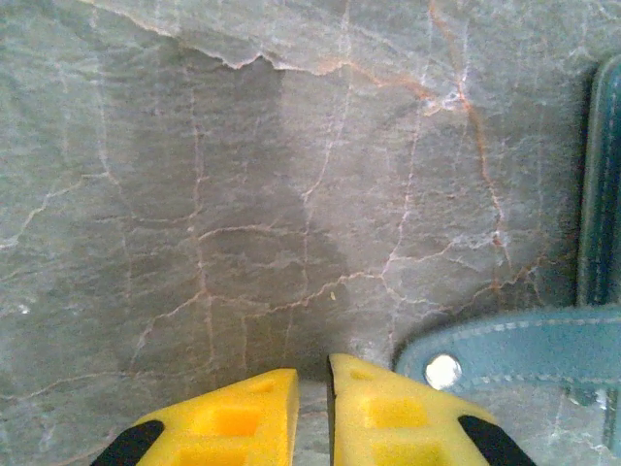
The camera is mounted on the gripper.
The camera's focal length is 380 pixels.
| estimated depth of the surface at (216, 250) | 3 inches. |
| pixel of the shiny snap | (443, 371) |
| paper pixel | No paper in this image. |
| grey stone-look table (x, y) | (244, 194) |
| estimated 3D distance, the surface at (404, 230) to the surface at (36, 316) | 3 inches. |
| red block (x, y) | Can't see any red block. |
